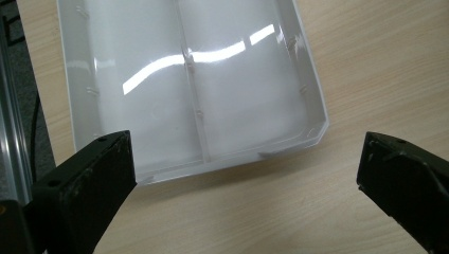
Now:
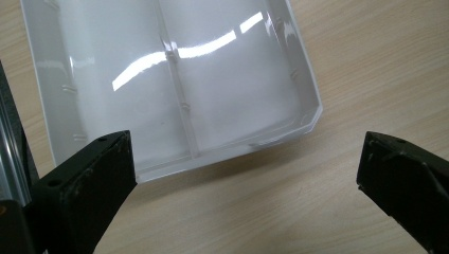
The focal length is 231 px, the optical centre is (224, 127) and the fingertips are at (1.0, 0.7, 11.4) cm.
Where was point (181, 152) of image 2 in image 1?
[194, 157]
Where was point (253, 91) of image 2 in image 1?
[263, 102]
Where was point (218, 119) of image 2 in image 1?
[230, 127]
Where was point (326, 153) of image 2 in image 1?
[330, 166]
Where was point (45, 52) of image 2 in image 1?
[74, 52]
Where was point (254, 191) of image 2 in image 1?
[260, 197]
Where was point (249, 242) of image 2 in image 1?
[252, 247]
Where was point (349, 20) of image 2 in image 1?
[358, 43]
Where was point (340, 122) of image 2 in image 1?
[345, 137]
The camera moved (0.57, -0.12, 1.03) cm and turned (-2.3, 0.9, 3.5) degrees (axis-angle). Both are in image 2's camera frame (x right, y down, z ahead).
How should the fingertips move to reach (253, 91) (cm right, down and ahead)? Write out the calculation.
Same point in image 1: (263, 102)
Lens distortion: small
With the camera's turn undone = (263, 102) rotated by (2.3, -0.9, -3.5) degrees = (258, 90)
Parallax in x = 258 - 253 = 5 px, too small to triangulate
Depth by eye ~ 17.0 cm
Right of the camera = (x - centre x) * depth / focal length = (253 - 224) * 17.0 / 231 = 2.1 cm
Down from the camera = (y - centre y) * depth / focal length = (91 - 127) * 17.0 / 231 = -2.6 cm
Offset = (right, down, depth) - fingertips = (2.1, -2.6, 17.0) - (1.0, 0.7, 11.4) = (1.1, -3.3, 5.6) cm
Between the fingers? no
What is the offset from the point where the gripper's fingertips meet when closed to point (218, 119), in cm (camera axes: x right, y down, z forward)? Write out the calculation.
Same point in image 1: (230, 127)
Lens distortion: small
With the camera's turn undone = (230, 127) rotated by (2.3, -0.9, -3.5) degrees = (226, 117)
Parallax in x = 226 - 218 = 8 px, too small to triangulate
Depth by eye ~ 17.1 cm
Right of the camera = (x - centre x) * depth / focal length = (218 - 224) * 17.1 / 231 = -0.4 cm
Down from the camera = (y - centre y) * depth / focal length = (119 - 127) * 17.1 / 231 = -0.6 cm
Offset = (right, down, depth) - fingertips = (-0.4, -0.6, 17.1) - (1.0, 0.7, 11.4) = (-1.4, -1.3, 5.7) cm
Between the fingers? no
